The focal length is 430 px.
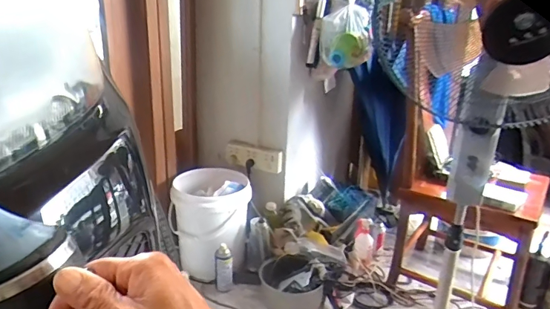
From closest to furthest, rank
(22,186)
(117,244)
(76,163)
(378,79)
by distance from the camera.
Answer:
(22,186), (76,163), (117,244), (378,79)

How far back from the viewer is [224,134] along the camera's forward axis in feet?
5.87

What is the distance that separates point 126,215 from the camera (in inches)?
24.97

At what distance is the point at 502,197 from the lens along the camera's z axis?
4.348ft

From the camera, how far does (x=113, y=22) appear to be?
4.348 feet

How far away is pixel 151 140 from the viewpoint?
5.039 ft

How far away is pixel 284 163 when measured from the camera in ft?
5.55

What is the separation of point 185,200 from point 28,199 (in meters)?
1.06

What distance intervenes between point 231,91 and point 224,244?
60.7cm

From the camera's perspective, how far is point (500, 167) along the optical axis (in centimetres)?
160.3

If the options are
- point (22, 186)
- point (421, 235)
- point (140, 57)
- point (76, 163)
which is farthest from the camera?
point (421, 235)

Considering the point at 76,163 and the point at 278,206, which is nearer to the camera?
the point at 76,163

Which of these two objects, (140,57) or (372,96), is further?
(372,96)

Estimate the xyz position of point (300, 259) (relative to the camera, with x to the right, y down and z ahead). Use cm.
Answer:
(8.8, 36.7, 150.6)

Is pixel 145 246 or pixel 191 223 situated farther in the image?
pixel 191 223

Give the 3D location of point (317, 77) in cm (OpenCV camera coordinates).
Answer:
(15.9, -29.0, 164.6)

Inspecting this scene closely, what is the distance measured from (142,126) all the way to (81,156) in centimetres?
104.5

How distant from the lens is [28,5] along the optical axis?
19.23 inches

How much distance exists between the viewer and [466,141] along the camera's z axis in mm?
1016

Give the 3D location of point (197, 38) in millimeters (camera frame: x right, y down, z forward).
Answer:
(-303, -455, 1690)

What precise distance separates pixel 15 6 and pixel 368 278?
4.671 ft

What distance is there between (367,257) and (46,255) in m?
1.51

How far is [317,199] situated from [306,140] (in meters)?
0.25
